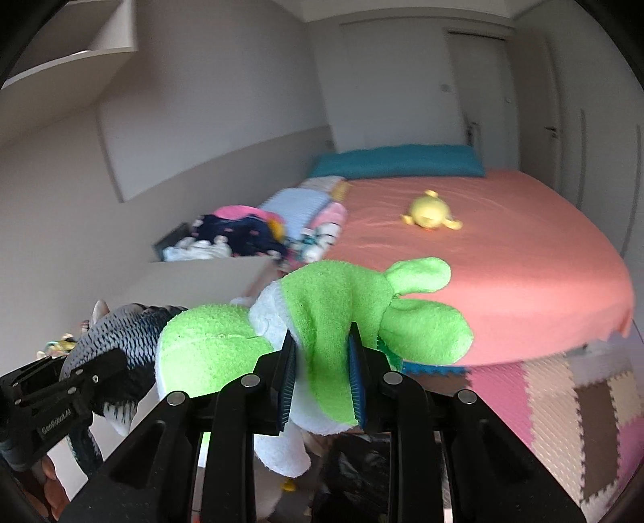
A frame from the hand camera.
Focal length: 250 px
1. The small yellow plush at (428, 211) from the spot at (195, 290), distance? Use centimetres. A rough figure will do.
93 centimetres.
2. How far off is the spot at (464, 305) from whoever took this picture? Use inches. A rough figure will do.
29 inches.
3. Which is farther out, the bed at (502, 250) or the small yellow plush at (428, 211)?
The small yellow plush.
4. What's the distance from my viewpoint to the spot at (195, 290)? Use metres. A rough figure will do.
0.45 metres.
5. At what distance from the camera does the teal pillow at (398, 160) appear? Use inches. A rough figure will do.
66 inches.
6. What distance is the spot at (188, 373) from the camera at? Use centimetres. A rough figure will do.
12 centimetres.
